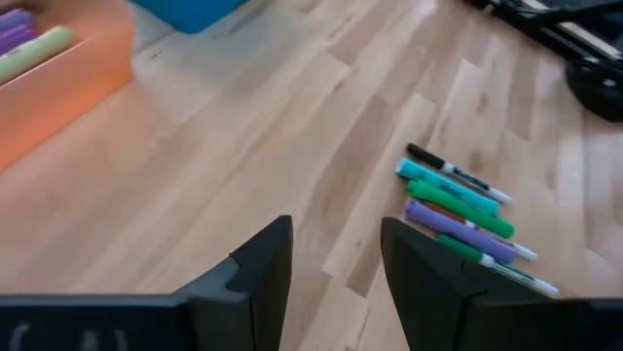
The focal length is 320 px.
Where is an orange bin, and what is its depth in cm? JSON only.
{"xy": [46, 97], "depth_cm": 22.7}
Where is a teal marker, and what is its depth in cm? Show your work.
Pixel: (410, 170)
Endpoints: (398, 164), (498, 211)
Apparent size = √((498 - 398)² + (211 - 164)²) = 110 px
Physical size ≈ 12.2 cm
Depth = focal length · physical size / apparent size = 320 · 12.2 / 110 = 35.5 cm
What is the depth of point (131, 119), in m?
0.282
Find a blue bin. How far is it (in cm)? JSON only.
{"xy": [185, 20], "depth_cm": 33.6}
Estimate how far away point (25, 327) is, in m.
0.035
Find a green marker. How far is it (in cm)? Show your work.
Pixel: (422, 191)
Endpoints: (408, 184), (513, 232)
Apparent size = √((513 - 408)² + (232 - 184)²) = 115 px
Physical size ≈ 12.6 cm
Depth = focal length · physical size / apparent size = 320 · 12.6 / 115 = 35.1 cm
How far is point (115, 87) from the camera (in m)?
0.287
